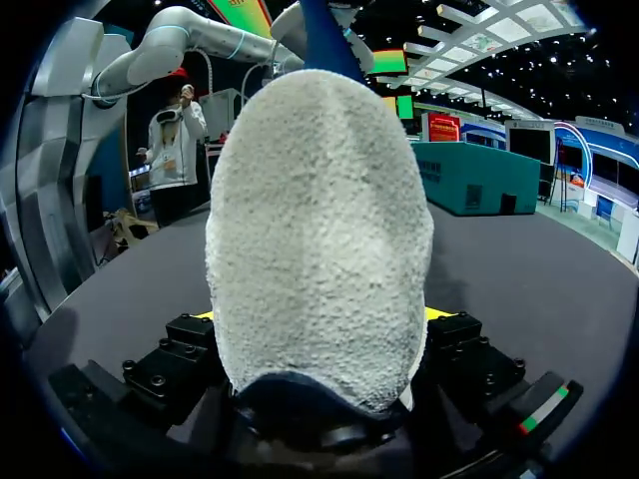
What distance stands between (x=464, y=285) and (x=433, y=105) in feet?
26.440

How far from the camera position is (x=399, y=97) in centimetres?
604.1

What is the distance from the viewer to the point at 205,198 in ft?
6.003

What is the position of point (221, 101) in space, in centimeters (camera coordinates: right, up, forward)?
(-242.3, 311.2, 398.9)

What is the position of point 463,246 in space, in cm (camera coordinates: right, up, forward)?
(18.4, -2.1, 22.9)

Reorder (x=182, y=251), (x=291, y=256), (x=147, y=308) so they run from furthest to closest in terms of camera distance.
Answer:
(x=182, y=251), (x=147, y=308), (x=291, y=256)

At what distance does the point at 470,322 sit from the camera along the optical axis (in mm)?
66

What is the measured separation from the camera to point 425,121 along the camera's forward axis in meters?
5.870

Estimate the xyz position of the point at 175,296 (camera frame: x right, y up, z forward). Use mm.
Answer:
(-141, -64, 161)

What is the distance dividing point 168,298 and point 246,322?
17.5cm

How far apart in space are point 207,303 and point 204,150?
2126mm

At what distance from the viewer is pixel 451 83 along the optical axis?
205.97 inches

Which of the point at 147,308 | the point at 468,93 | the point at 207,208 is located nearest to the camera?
the point at 147,308

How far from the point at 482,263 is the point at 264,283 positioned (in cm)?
24.0

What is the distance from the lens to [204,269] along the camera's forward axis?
0.212 meters

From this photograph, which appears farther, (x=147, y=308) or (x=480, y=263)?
(x=480, y=263)

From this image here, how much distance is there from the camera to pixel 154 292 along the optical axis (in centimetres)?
16.3

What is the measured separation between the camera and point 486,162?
0.298m

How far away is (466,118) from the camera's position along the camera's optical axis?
5.517 meters

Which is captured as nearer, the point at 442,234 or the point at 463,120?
the point at 442,234

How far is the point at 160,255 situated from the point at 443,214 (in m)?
0.492

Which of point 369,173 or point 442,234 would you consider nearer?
point 369,173

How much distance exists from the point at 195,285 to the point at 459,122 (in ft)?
26.860
